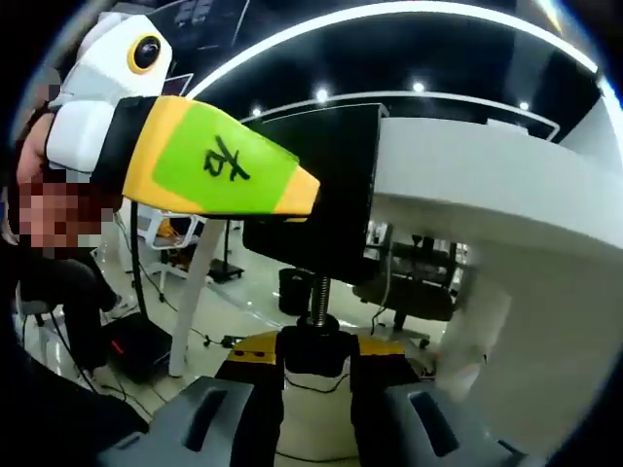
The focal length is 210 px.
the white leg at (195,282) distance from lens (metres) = 0.55
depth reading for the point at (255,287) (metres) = 1.72
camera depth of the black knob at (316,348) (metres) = 0.09
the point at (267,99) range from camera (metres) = 3.30
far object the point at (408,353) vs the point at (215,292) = point at (215,292)
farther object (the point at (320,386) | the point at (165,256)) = point at (165,256)
